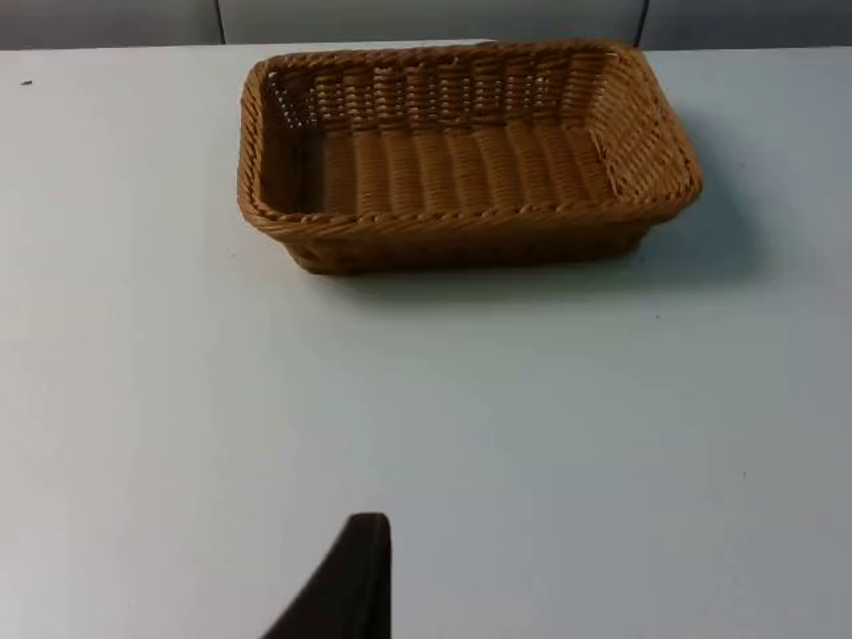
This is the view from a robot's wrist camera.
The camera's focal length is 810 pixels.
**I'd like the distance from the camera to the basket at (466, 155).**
636 millimetres

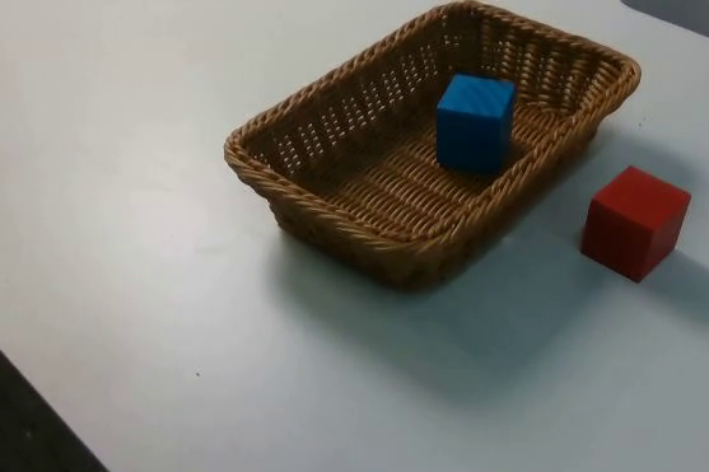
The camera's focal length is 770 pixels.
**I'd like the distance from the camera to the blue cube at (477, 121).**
578 millimetres

